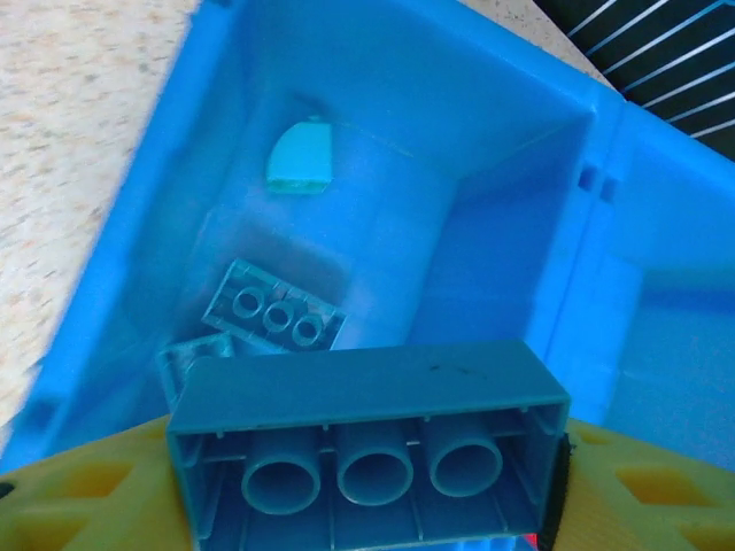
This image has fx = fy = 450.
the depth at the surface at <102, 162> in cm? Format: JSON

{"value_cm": 22.7}

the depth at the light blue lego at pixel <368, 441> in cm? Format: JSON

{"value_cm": 7.4}

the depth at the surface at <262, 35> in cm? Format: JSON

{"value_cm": 17.8}

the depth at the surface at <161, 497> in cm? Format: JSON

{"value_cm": 6.6}

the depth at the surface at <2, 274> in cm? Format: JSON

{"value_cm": 21.4}

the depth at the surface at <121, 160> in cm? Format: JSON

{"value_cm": 22.9}

